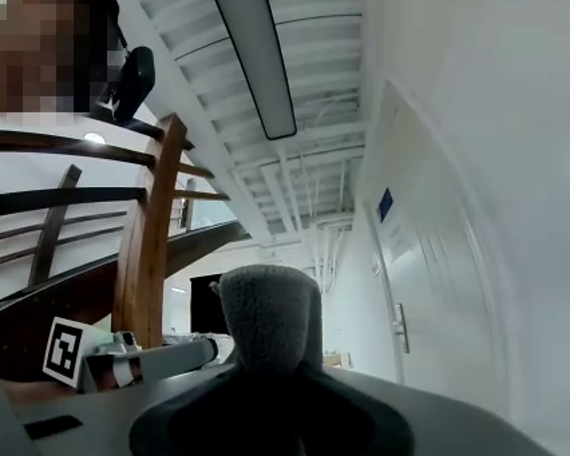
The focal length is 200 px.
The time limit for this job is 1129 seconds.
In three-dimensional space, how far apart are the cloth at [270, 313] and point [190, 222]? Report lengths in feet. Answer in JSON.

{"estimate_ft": 13.0}

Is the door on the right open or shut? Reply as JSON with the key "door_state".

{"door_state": "shut"}

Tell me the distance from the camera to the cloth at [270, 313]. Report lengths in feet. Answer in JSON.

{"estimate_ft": 0.3}

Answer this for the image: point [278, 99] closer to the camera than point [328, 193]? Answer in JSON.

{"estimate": true}

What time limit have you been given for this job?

The time limit for this job is 1129 seconds.

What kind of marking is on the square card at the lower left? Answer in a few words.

A black-and-white fiducial marker

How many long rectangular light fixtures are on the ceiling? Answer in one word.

One

